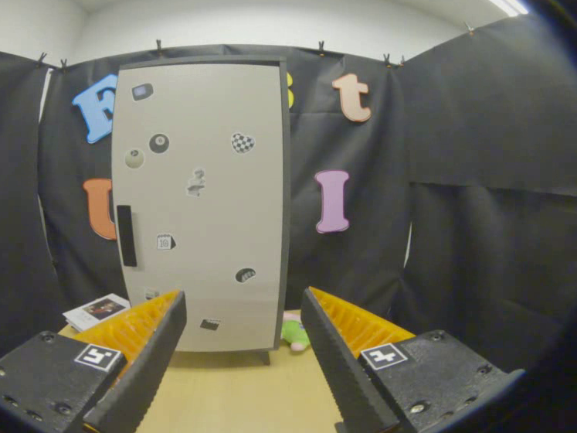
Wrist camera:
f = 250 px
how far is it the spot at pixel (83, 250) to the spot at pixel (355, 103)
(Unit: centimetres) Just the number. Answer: 158.8
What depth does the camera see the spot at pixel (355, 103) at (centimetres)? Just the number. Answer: 107.2
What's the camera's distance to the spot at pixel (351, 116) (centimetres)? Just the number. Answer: 108.4
